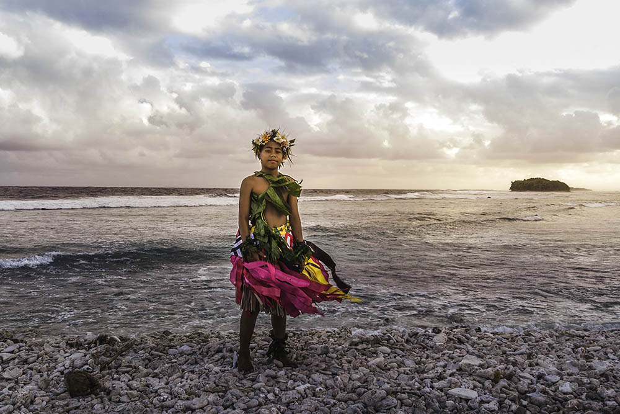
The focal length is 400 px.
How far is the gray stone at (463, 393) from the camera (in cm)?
346.1
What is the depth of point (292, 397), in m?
3.46
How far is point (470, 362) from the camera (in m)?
4.09
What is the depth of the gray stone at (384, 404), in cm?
332.6
